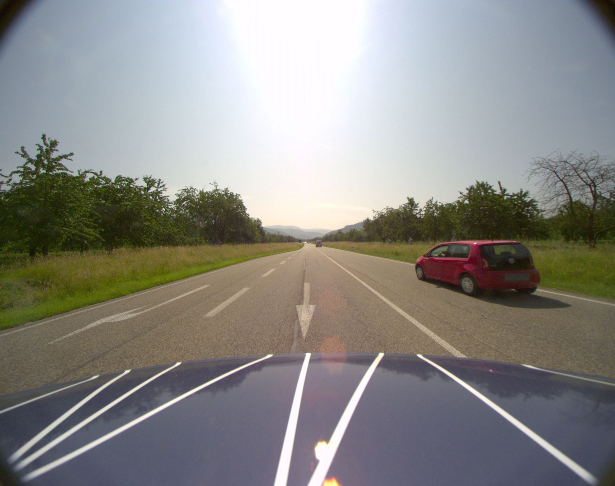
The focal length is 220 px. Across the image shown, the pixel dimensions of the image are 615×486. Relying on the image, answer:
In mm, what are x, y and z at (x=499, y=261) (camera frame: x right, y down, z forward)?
(4674, 398, 5291)

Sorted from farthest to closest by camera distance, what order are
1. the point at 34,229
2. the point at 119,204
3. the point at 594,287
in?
the point at 119,204
the point at 34,229
the point at 594,287

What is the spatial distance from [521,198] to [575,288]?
113ft

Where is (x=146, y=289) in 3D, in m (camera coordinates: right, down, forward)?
(-6.29, 1.71, 8.35)

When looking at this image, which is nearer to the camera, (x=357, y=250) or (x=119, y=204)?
(x=119, y=204)

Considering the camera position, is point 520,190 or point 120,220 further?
point 520,190

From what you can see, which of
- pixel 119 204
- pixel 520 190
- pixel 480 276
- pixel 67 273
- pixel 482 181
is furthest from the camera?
pixel 520 190

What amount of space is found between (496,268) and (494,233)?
28.7 meters

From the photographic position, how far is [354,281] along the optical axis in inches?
361

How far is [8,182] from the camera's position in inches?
755

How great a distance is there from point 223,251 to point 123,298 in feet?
57.6

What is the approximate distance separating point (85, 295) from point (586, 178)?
1514 inches

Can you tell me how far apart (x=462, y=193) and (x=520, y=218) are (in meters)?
8.63

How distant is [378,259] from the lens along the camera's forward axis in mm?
19403

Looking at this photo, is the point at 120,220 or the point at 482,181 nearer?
the point at 120,220

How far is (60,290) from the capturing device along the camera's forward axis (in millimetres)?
7576

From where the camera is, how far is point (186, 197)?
3617 centimetres

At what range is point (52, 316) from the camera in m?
5.43

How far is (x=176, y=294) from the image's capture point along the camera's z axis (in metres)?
7.79

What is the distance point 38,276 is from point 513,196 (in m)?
42.8

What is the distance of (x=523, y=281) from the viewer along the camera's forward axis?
422 cm

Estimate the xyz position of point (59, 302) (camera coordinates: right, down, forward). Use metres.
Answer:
(-8.36, 1.90, 7.24)

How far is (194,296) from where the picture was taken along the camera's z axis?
7.28 metres
